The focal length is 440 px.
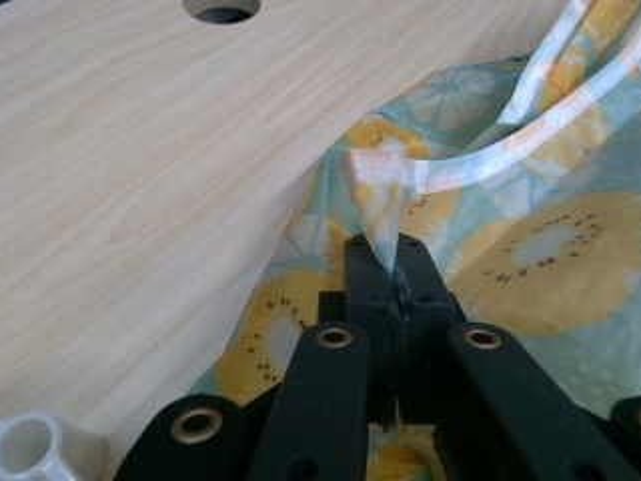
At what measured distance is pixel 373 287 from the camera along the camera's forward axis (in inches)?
3.53

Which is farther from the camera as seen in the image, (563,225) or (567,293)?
(563,225)

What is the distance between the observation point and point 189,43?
0.864ft

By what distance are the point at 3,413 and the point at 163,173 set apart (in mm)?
113

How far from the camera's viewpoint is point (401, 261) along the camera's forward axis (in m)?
0.100

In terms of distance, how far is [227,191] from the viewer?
0.680 ft

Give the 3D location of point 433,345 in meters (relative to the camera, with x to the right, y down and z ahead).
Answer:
(0.021, 0.020, 0.081)

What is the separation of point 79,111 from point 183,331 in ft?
0.444

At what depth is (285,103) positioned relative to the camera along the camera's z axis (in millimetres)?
242

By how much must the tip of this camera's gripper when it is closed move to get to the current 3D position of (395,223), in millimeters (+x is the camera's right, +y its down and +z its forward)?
(4, -12, 1)

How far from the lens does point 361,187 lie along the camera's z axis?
0.393ft

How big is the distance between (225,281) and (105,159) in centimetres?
8.9

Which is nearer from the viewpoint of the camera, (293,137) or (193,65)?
(293,137)

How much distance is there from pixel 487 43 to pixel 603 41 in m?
0.091

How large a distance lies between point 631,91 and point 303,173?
0.160 metres

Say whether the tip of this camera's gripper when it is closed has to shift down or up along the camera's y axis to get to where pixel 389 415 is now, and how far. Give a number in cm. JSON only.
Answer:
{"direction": "down", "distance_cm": 2.6}

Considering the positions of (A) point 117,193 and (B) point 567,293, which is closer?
(B) point 567,293

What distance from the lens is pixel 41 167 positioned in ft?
0.679

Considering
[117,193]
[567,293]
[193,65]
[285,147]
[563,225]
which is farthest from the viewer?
[193,65]

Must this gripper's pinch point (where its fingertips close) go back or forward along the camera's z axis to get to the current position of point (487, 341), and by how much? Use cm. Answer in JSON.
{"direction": "back", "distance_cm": 4.0}

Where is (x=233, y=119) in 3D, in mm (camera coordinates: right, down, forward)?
(-46, -64, 232)

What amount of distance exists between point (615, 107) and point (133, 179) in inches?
8.92

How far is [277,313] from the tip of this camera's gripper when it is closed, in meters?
0.032

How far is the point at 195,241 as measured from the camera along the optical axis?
19.2 centimetres

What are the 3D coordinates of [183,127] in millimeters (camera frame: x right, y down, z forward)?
(-70, -58, 227)

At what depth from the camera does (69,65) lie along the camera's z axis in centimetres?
24.5

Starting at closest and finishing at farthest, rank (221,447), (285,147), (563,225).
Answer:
(221,447) → (563,225) → (285,147)
